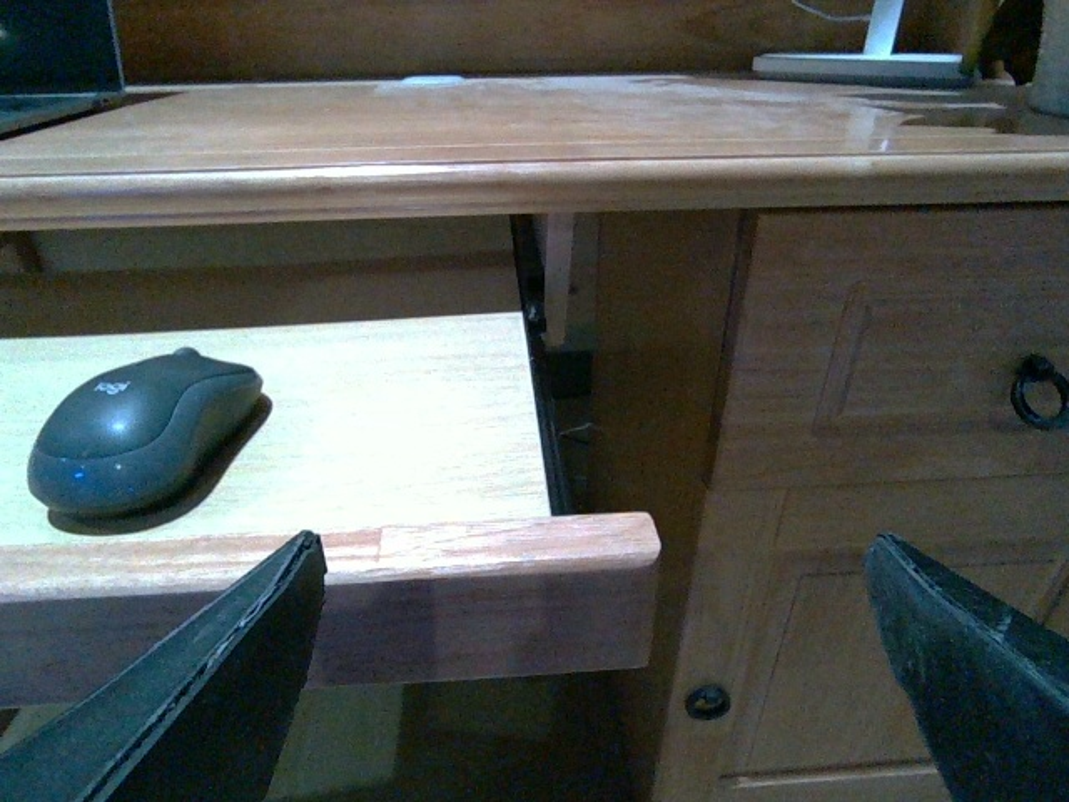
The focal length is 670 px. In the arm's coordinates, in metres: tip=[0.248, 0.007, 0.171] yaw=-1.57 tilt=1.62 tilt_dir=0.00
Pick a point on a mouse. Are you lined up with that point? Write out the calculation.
Mouse: at (131, 435)
Where the gripper would land if it went straight down: below the image
Offset right in the image ≈ -0.140 m
Offset up in the image ≈ 0.106 m
Image right, in the arm's axes = (cos(yaw), sin(yaw)) = (cos(-1.57), sin(-1.57)) = (0.001, -1.000)
Image up, in the arm's axes = (-sin(yaw), cos(yaw)) = (1.000, 0.001)
Move = offset right × image right + offset up × image up = -0.140 × (0.001, -1.000) + 0.106 × (1.000, 0.001) = (0.106, 0.140) m
Target = tip + move = (0.248, 0.007) + (0.106, 0.140) = (0.354, 0.147) m
Length of the move = √(0.106² + 0.140²) = 0.176 m
Lined up (within 0.02 m)? 0.176 ≥ 0.02, so no
